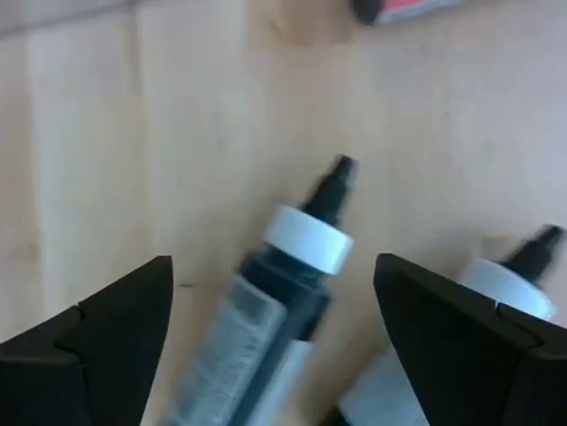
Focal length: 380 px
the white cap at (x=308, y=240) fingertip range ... 2.0 centimetres
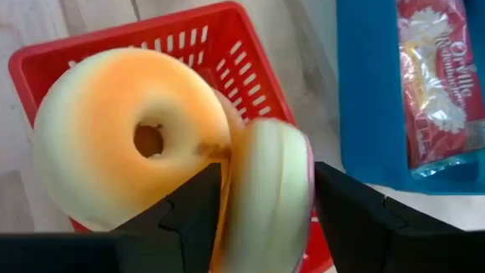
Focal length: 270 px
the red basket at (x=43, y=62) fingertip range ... 12.0 centimetres
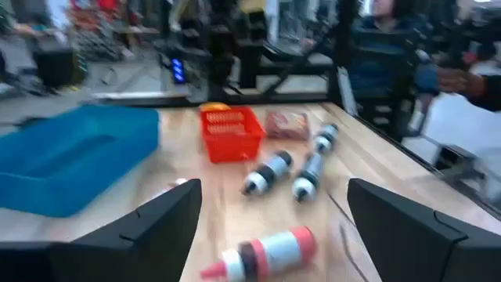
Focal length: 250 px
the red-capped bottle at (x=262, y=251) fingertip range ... 16.6 centimetres
